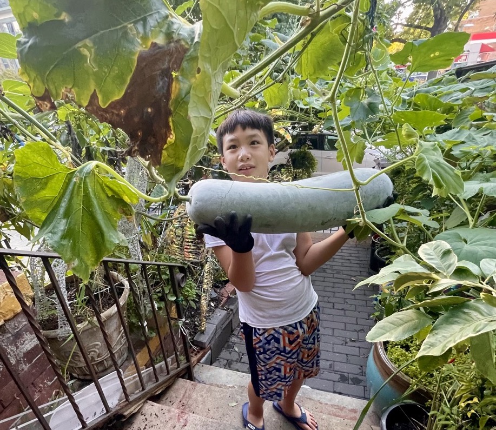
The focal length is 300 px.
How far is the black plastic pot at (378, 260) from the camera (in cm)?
310.9
